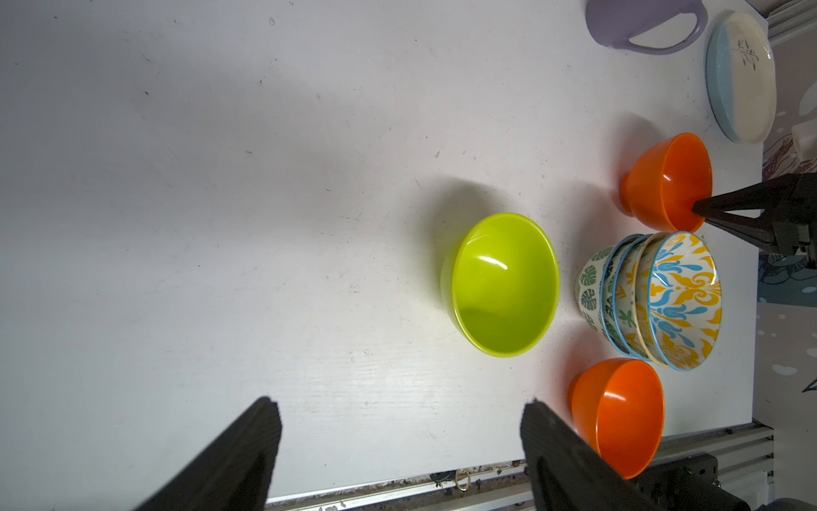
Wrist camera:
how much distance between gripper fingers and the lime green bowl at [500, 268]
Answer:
around 21.0cm
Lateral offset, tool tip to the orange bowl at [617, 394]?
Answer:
24.9cm right
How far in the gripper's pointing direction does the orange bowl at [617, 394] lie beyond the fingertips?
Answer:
around 16.3cm
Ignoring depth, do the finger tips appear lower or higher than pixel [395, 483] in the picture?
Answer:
higher
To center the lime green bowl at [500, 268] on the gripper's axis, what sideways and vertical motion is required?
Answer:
9.5cm right and 5.4cm down
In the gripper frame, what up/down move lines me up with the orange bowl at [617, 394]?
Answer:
20.3cm down
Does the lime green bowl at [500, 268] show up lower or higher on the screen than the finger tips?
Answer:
higher
